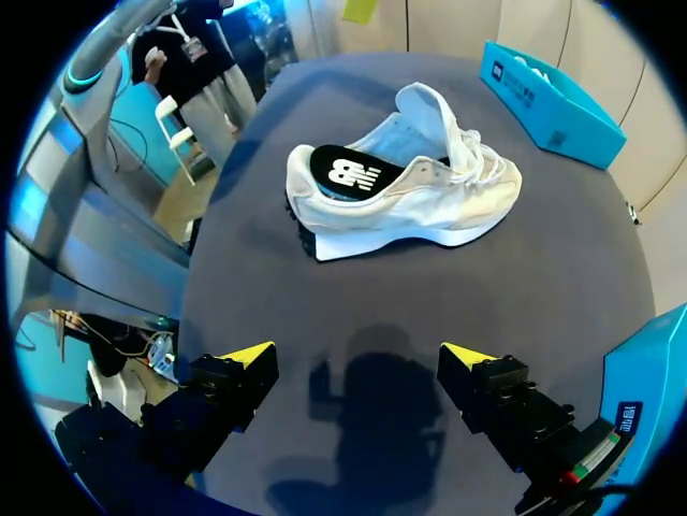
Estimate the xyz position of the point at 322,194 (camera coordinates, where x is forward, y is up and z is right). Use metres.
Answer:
(0.187, 0.061, -0.031)

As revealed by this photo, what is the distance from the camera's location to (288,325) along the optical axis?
0.240 m

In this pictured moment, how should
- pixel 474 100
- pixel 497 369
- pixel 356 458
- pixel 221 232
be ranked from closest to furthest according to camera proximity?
1. pixel 497 369
2. pixel 356 458
3. pixel 221 232
4. pixel 474 100

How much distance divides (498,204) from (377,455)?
298 mm

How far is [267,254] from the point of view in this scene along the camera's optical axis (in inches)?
10.88

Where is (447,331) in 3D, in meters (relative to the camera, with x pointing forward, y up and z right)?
(0.220, -0.071, 0.094)

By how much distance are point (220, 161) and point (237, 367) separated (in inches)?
51.86

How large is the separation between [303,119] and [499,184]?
1.268ft

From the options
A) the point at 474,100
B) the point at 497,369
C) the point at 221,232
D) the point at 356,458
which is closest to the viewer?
the point at 497,369

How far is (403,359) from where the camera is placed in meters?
0.215

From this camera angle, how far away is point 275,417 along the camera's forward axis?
0.201 m

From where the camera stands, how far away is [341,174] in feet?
0.644

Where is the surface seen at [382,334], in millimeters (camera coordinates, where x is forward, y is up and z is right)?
(227, -73, 25)

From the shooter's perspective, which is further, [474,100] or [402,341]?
[474,100]

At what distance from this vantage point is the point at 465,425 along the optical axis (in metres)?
0.178

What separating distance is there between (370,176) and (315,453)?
0.302 m

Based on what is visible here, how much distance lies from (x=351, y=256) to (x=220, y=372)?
0.211 meters

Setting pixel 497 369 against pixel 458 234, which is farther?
pixel 458 234

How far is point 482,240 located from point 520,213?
0.090m

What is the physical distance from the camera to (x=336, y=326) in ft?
0.771

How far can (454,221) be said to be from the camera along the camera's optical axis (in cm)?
20.8

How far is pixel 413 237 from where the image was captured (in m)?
0.251

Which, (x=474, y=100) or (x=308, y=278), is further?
(x=474, y=100)
